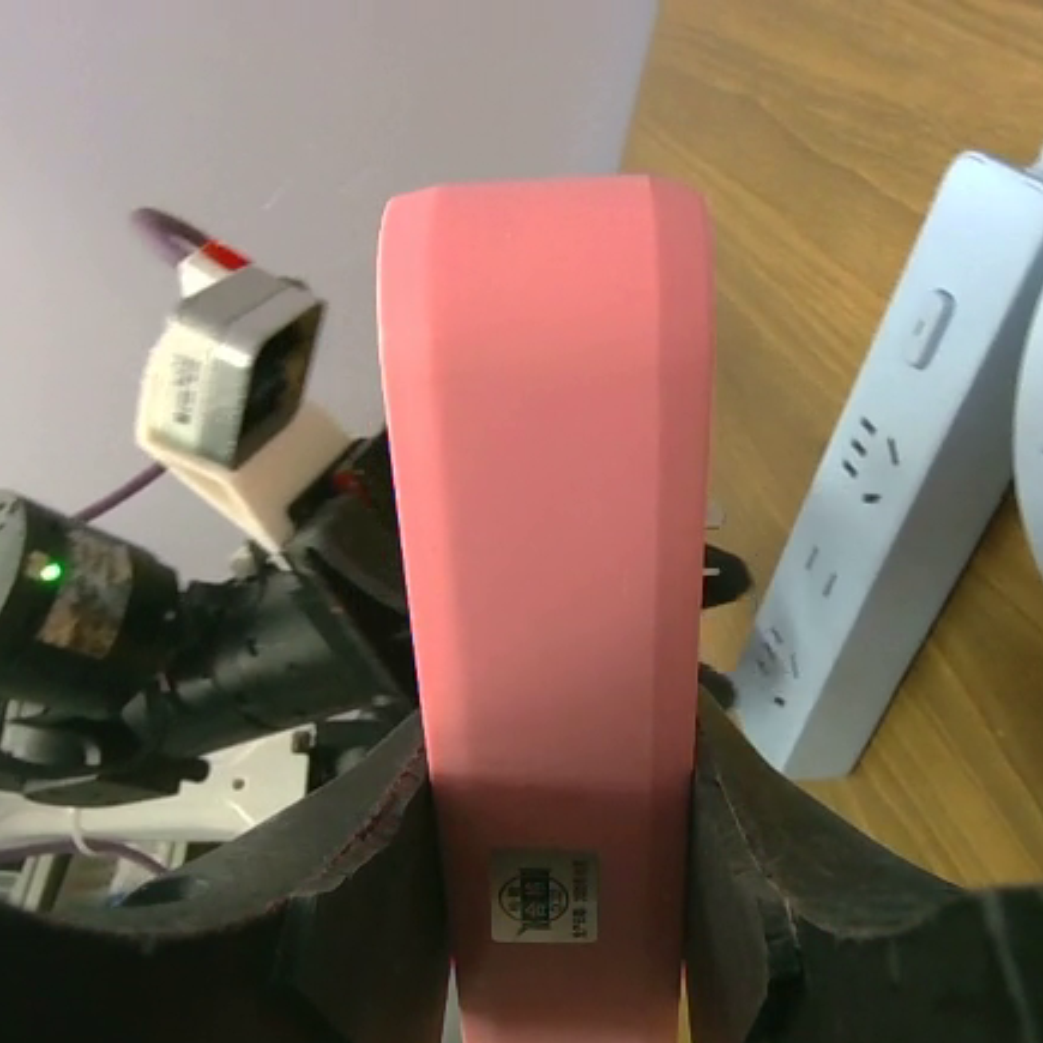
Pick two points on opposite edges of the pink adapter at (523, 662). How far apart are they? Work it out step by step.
Physical size ≈ 3.0 cm
Edge pixels: (418, 662), (696, 662)
Size in the image = 696 − 418 = 278 px
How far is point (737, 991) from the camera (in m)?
0.072
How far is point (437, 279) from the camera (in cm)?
8.4
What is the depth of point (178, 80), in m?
0.583
